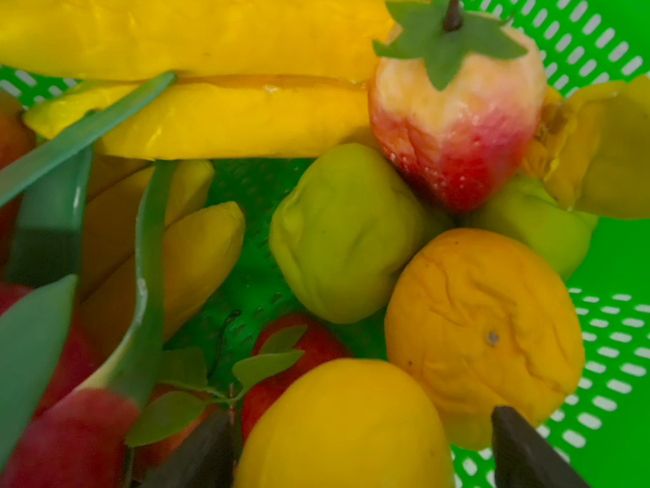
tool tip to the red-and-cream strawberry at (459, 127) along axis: 3.9 cm
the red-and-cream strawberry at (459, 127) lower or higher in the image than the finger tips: higher
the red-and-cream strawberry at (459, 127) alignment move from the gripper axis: right: 3.0 cm; up: 6.5 cm
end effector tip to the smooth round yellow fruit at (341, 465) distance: 2.1 cm
